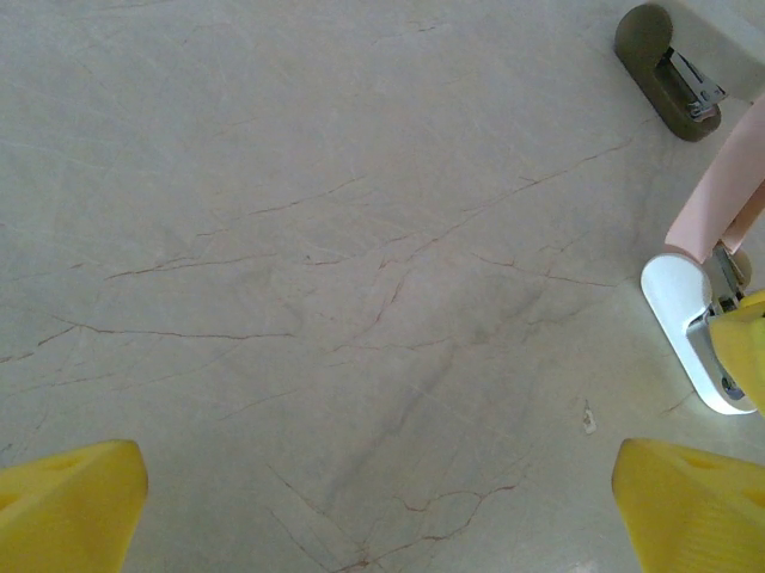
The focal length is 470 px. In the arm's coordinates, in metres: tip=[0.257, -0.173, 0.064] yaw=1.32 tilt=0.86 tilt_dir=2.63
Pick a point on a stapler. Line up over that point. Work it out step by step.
Stapler: pixel (691, 53)
Where the gripper would land: (333, 466)
Offset right in the image ≈ 0.145 m
Offset up in the image ≈ 0.164 m
Image right, in the arm's axes = (cos(yaw), sin(yaw)) = (cos(1.32), sin(1.32)) = (0.248, 0.969)
Image up, in the arm's axes = (-sin(yaw), cos(yaw)) = (-0.969, 0.248)
Move = offset right · image right + offset up · image up = 0.145 · (0.248, 0.969) + 0.164 · (-0.969, 0.248) = (-0.123, 0.181) m
New position = tip + move = (0.257, -0.173) + (-0.123, 0.181) = (0.134, 0.008) m
Distance to move = √((-0.123)² + 0.181²) = 0.219 m
Already lined up (within 0.02 m)? 0.219 ≥ 0.02, so no
